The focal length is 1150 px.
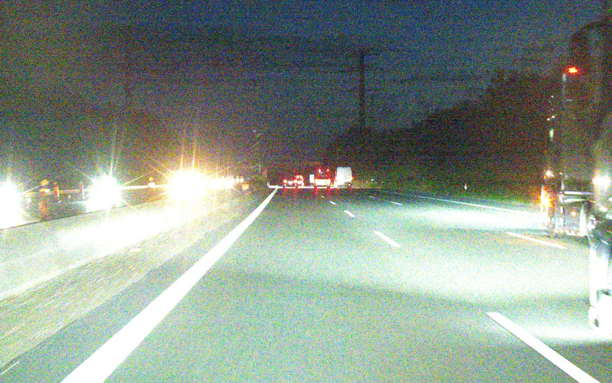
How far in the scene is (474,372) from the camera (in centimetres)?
885

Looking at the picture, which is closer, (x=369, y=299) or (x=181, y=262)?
(x=369, y=299)

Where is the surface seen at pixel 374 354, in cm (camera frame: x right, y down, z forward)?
(58, 136, 962)

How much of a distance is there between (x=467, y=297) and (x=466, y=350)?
4301mm

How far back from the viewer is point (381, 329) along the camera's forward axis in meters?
11.1

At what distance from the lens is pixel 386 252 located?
22017 mm

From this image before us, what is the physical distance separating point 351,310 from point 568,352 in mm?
3299

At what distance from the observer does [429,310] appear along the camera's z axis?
12794mm

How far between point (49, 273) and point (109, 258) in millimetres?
4118

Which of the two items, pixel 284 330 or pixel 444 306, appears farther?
pixel 444 306

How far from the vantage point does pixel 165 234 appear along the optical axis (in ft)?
91.2

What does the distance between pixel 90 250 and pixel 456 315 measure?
8.77m

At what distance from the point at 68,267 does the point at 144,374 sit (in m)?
8.79

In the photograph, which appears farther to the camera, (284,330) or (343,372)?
(284,330)

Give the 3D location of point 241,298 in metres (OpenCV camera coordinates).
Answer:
(-0.77, 1.28, 13.82)

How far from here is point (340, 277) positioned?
16709 mm

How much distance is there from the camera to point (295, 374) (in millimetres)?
8702

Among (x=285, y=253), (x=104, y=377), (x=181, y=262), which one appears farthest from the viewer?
(x=285, y=253)

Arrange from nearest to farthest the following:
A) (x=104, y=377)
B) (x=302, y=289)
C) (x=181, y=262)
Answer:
1. (x=104, y=377)
2. (x=302, y=289)
3. (x=181, y=262)

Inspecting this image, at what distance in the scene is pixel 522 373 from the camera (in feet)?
29.1

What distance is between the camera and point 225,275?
16.9 meters

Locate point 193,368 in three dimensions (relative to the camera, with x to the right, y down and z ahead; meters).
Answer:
(-0.88, 1.36, 8.90)

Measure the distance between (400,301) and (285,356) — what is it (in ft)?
14.1
